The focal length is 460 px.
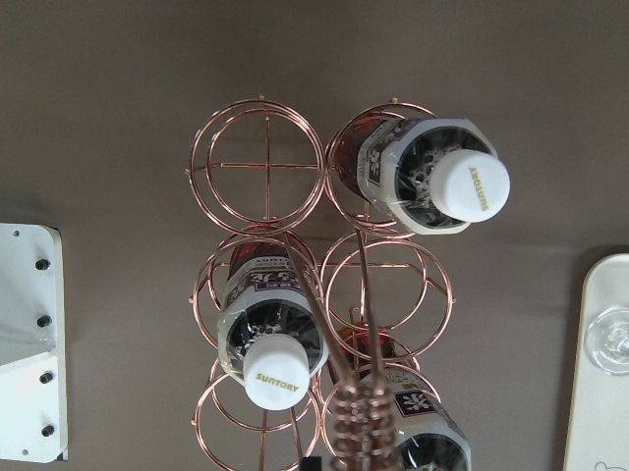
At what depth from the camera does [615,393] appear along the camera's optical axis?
45.6 centimetres

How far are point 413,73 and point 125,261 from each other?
1.123ft

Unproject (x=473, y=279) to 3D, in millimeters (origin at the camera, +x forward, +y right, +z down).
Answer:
(452, 156, 41)

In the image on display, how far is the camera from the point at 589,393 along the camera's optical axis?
457mm

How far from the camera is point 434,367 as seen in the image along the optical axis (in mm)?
465

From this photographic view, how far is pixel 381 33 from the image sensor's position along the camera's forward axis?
42.9cm

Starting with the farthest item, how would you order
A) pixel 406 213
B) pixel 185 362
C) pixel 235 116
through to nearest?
1. pixel 185 362
2. pixel 235 116
3. pixel 406 213

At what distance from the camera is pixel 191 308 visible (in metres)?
0.473

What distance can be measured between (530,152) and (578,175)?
51 mm

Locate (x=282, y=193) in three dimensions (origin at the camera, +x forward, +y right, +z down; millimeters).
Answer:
(453, -32, -44)

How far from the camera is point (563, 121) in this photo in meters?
0.429

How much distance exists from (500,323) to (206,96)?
14.43 inches

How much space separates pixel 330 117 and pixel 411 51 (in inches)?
3.79

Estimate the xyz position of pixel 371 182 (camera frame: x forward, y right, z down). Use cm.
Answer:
(27.9, 3.5, -3.4)

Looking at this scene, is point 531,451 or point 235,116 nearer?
point 235,116

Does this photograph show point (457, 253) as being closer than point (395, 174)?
No

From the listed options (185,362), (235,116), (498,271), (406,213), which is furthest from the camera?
(185,362)

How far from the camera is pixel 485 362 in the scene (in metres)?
0.462

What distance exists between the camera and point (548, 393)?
0.461 meters

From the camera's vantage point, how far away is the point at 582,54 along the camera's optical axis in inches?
16.56

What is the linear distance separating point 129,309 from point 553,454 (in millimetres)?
464

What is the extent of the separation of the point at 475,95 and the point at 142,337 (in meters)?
0.412

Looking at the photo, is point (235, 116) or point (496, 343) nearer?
point (235, 116)
